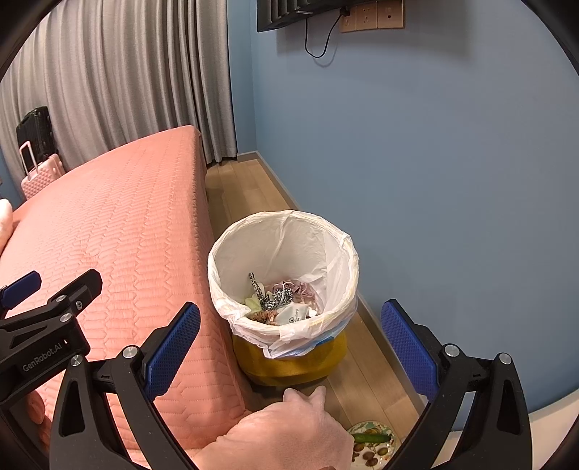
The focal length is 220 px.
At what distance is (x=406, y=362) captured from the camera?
0.248 ft

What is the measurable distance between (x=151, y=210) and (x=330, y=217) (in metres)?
0.659

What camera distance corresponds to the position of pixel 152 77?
1.021 metres

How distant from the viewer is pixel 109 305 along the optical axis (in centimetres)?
28.6

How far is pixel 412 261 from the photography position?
520mm

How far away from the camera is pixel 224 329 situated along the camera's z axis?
16.00 inches

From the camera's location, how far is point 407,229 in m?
0.512

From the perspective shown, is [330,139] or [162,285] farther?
[330,139]

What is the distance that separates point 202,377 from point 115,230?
417 millimetres

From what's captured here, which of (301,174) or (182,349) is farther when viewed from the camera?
(301,174)

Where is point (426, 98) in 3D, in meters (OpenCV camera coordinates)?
(0.272, -0.288, 0.317)

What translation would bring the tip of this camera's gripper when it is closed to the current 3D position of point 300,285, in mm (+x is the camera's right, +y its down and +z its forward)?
(24, 68, 411)

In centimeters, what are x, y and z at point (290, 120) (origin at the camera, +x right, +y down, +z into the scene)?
(0.2, -58.7, 96.3)

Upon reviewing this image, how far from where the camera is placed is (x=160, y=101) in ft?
3.875

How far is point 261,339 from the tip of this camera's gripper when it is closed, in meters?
0.188

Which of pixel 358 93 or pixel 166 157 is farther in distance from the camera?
pixel 166 157

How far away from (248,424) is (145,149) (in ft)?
3.685

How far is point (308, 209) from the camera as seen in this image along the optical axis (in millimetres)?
1096

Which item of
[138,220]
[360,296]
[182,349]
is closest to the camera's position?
[182,349]

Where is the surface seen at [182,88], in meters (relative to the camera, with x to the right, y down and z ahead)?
(-0.779, -1.118, 1.193)

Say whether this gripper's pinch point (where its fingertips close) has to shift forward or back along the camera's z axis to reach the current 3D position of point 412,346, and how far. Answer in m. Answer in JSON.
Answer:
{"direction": "back", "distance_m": 0.056}

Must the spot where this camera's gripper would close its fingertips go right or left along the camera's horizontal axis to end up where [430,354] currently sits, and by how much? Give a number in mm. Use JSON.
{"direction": "right", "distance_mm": 50}

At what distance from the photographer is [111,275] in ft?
1.089

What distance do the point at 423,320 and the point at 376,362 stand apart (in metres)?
0.266

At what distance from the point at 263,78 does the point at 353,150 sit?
0.953 m

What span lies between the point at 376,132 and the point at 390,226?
0.841ft

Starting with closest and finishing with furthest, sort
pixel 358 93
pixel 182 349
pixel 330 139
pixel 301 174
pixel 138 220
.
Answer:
1. pixel 182 349
2. pixel 138 220
3. pixel 358 93
4. pixel 330 139
5. pixel 301 174
